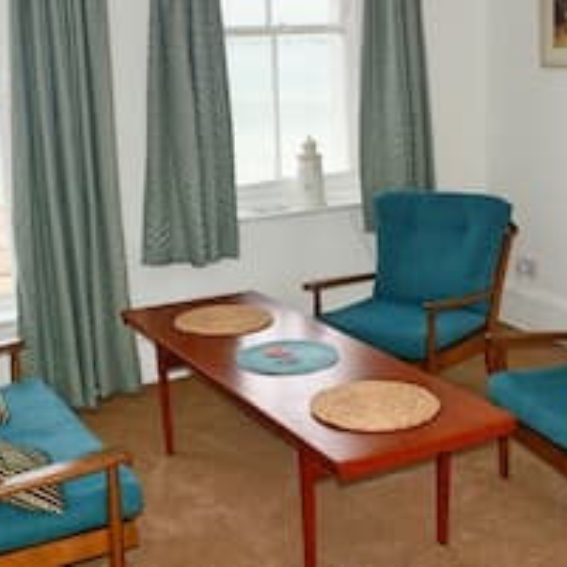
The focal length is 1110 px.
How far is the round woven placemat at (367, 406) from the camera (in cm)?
320.5
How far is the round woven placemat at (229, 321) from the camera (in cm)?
412.9
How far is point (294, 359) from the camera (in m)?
3.701
